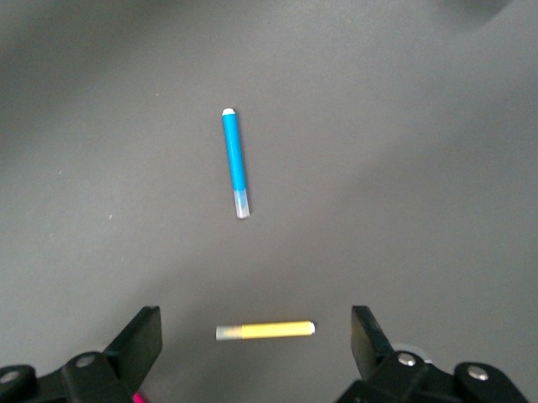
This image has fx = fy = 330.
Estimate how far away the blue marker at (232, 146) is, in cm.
40.7
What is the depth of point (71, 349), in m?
0.451
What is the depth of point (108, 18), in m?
0.376
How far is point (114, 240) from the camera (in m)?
0.424
